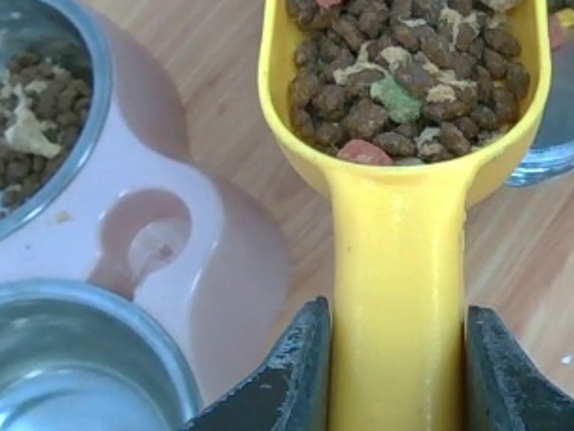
Q1. Work out whether the pink double bowl at pixel 240,259 or the yellow scoop at pixel 397,237 is the more distant one.
A1. pink double bowl

Q2. Given the spot at 418,169 and the spot at 380,101, return the one closer to the camera.
A2. spot at 418,169

Q3. Which one's nearer, the spot at 395,25 or the spot at 50,377?
A3. spot at 395,25

Q4. Which one is deeper in the image, the spot at 89,193 or the spot at 63,125?
A4. spot at 63,125

Q5. Estimate, in the real 3D scene, the distance from the spot at 63,125 to the yellow scoop at pixel 397,237. (Unit: inches) Roughly is fine. Just the number.
A5. 10

